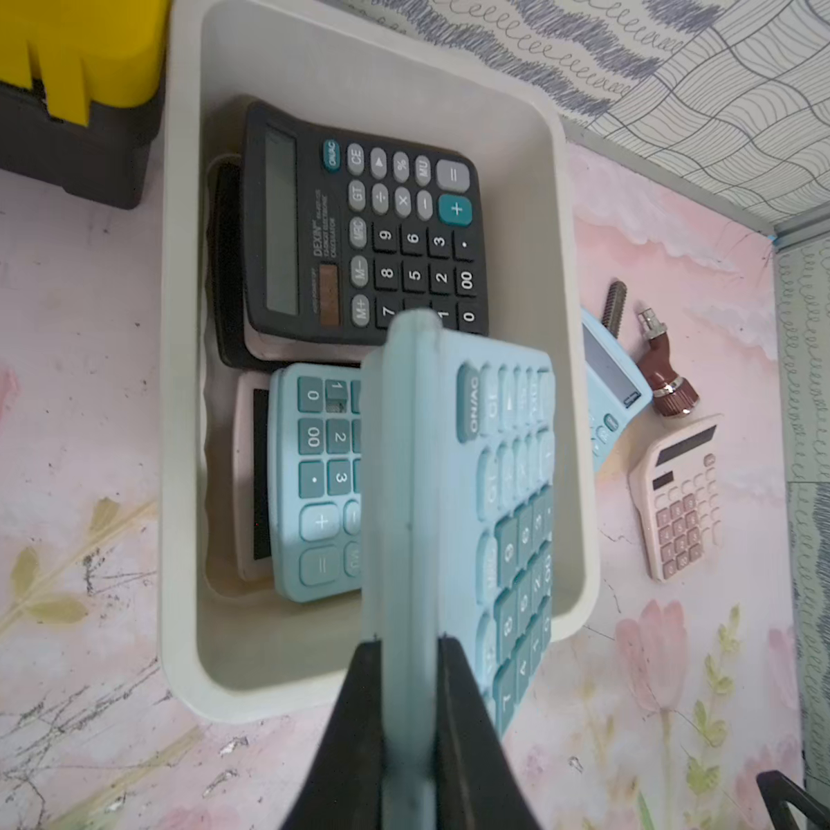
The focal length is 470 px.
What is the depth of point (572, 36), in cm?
42.6
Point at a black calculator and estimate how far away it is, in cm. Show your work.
Position in the image: (362, 217)
Edge pixels: (365, 134), (365, 344)
Span in pixels = 344 - 134 = 210 px
Actual span: about 11.9 cm
Depth = focal length * actual span / span in pixels = 470 * 11.9 / 210 = 26.6 cm
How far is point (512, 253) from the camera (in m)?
0.304
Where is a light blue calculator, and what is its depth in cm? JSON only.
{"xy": [615, 382], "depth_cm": 43.6}
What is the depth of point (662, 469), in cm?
46.0
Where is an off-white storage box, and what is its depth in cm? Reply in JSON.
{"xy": [256, 655], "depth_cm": 20.4}
